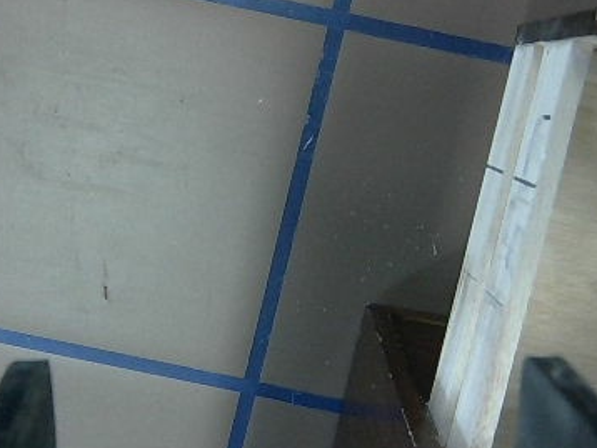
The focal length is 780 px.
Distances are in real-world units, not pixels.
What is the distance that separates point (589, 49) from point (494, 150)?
0.273 feet

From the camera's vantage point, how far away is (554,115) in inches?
11.60

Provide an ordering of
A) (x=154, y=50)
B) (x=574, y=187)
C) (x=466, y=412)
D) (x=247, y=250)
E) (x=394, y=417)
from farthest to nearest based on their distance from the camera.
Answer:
(x=247, y=250) → (x=154, y=50) → (x=394, y=417) → (x=574, y=187) → (x=466, y=412)

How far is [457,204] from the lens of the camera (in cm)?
47.0

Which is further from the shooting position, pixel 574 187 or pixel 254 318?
pixel 254 318

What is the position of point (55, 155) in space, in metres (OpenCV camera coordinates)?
(-0.143, -0.040, 0.449)

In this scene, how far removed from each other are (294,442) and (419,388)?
147 millimetres

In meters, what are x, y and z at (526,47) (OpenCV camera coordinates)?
(0.099, -0.077, 0.345)

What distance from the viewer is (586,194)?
353 mm

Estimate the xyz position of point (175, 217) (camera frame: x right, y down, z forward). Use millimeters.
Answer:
(-73, -4, 463)

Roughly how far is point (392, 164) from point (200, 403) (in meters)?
0.193

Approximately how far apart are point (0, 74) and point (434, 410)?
296 mm

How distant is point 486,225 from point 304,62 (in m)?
0.151

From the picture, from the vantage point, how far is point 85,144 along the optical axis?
44.8cm

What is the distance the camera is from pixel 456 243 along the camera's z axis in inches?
18.82

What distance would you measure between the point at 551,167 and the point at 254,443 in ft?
0.961

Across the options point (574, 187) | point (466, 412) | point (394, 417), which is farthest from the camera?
point (394, 417)

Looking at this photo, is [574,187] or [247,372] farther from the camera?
[247,372]

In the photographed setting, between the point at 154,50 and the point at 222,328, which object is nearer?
the point at 154,50

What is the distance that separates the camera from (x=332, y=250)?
474 mm

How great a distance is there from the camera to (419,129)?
1.493 feet

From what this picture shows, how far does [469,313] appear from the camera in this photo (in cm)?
35.1

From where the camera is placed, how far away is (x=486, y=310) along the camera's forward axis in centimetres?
33.1
